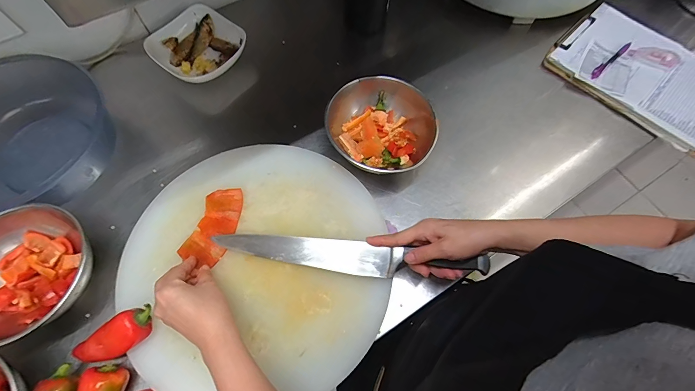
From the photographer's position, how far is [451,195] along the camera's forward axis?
523 mm

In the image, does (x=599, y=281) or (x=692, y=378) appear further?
(x=599, y=281)

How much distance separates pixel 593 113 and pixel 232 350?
0.690m

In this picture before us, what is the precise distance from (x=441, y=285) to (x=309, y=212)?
0.219m

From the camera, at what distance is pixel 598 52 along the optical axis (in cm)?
62.9

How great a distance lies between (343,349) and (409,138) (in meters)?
0.333

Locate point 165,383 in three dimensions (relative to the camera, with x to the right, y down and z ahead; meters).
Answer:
(-0.223, 0.230, 0.395)

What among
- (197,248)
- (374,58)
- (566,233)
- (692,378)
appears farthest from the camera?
(374,58)

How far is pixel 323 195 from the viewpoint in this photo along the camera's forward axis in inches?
19.40

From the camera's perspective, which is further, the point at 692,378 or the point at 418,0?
the point at 418,0

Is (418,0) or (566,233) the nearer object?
(566,233)

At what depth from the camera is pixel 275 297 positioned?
1.413 ft

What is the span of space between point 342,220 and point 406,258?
115mm

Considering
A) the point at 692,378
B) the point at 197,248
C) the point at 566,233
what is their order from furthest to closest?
the point at 197,248 → the point at 566,233 → the point at 692,378

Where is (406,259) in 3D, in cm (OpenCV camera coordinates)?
(7.6, 8.1, 41.2)

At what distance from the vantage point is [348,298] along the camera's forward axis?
0.429m

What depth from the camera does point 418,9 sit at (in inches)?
30.38

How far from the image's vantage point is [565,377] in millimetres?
187

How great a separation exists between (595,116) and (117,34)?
2.932 feet

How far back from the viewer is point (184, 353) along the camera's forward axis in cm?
40.8

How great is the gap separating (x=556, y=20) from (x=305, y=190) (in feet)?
2.053

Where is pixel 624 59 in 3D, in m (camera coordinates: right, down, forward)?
(0.533, -0.262, 0.623)

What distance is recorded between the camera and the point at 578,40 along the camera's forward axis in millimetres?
643
